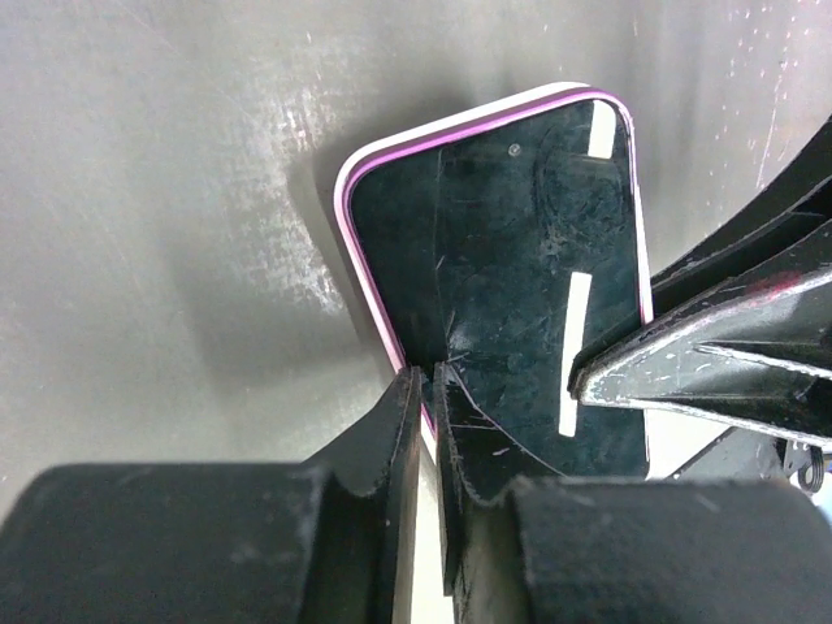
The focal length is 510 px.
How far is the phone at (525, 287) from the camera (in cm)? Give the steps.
Physical size ≈ 8.1 cm
Edge pixels: (370, 306), (649, 273)
Apparent size = sqrt((649 - 370)^2 + (306 - 273)^2) = 281 px
Distance = focal length * physical size / apparent size = 510 * 8.1 / 281 = 14.7 cm
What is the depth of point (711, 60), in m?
0.212
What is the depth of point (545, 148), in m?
0.132
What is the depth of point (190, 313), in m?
0.121
